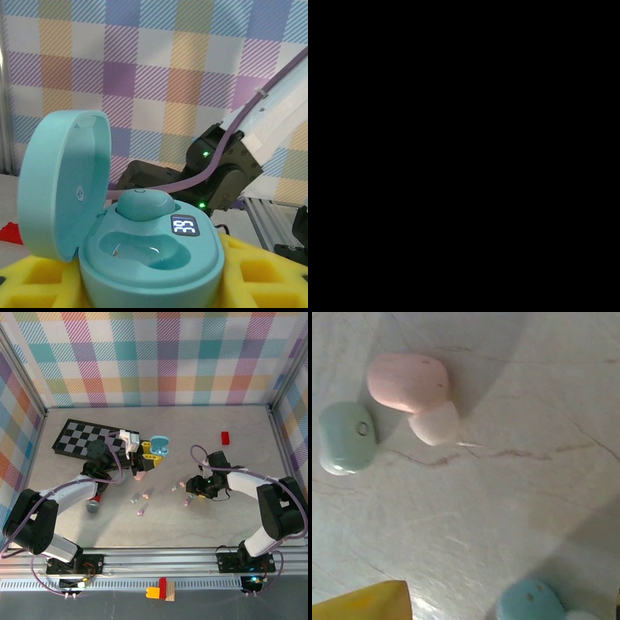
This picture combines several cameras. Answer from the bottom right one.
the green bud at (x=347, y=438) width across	1.6 cm
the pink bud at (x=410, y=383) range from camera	9.7 cm
